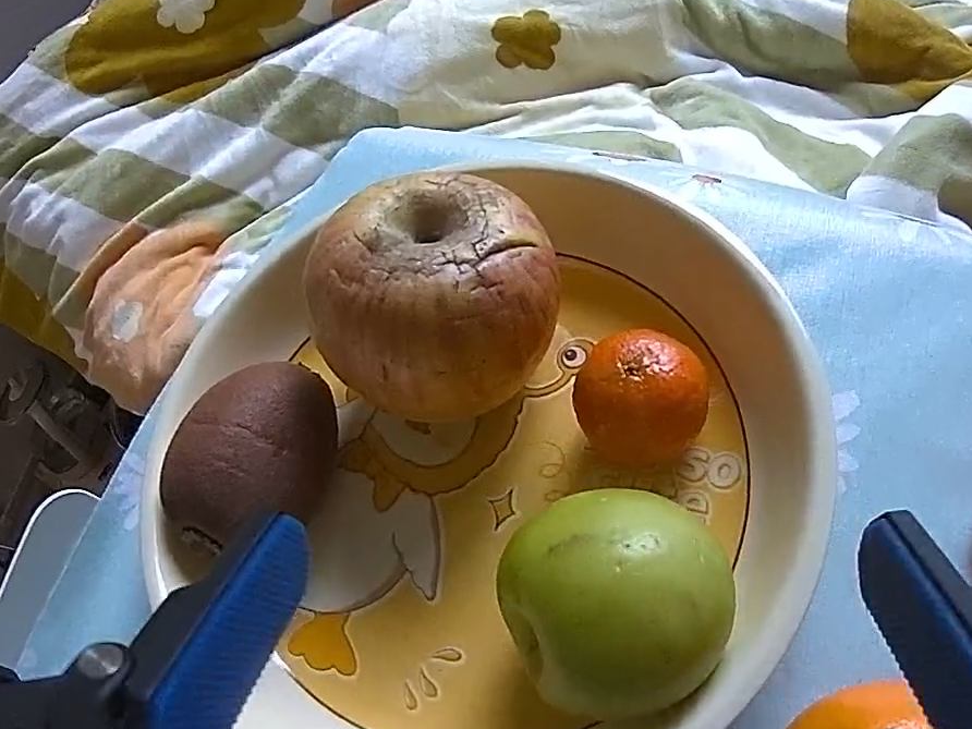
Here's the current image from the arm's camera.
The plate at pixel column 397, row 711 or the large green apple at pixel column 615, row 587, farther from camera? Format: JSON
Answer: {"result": "plate"}
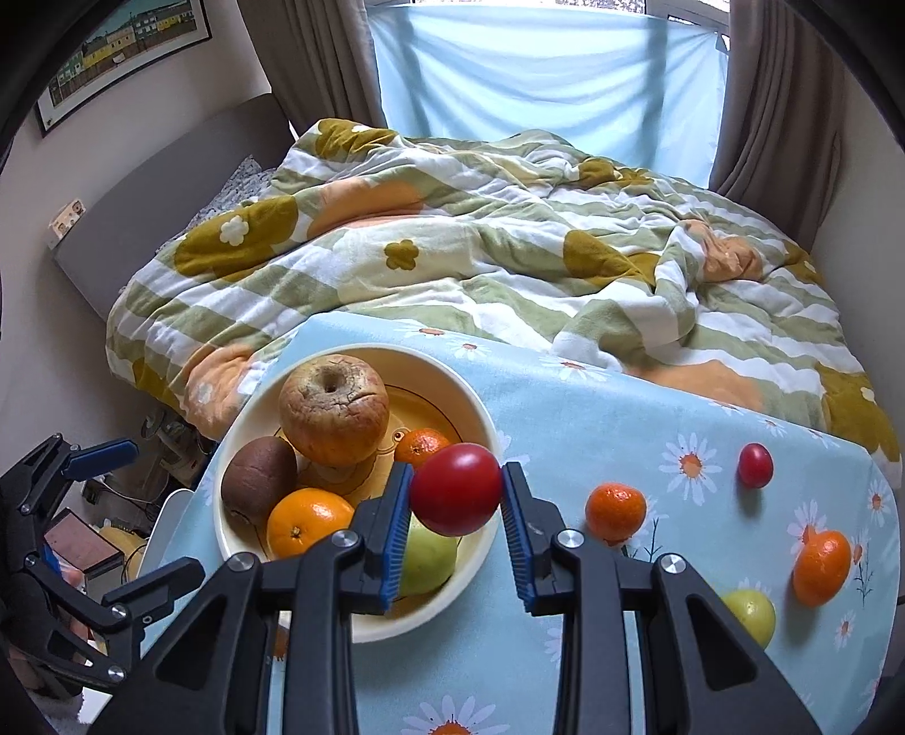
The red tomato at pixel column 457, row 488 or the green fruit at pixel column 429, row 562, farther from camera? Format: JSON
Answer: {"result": "green fruit"}
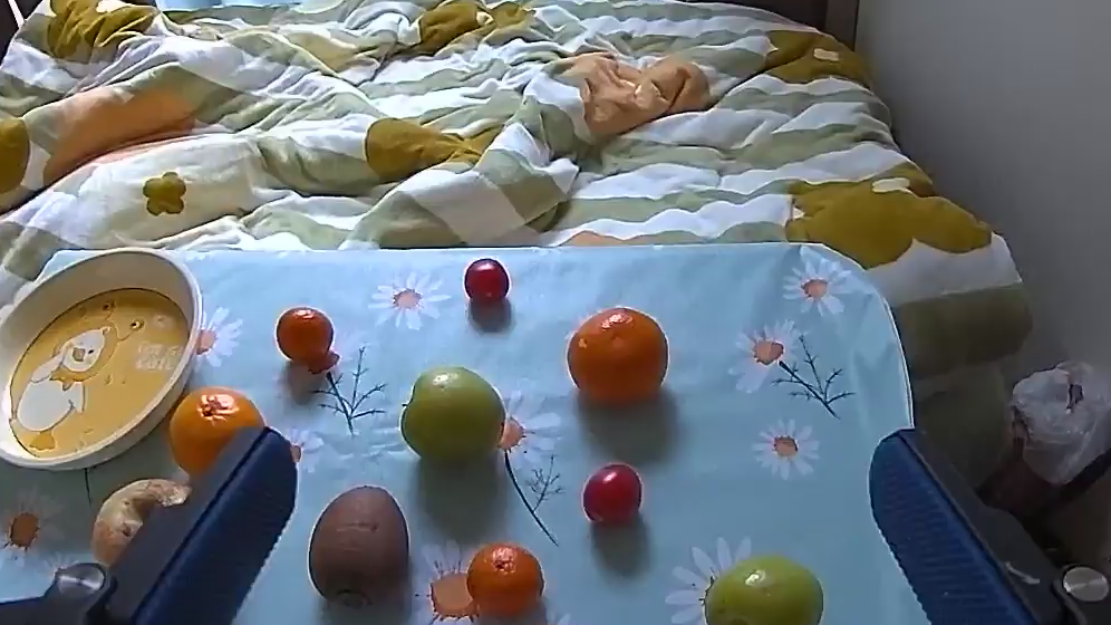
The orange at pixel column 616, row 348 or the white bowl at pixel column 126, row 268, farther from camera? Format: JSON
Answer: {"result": "white bowl"}
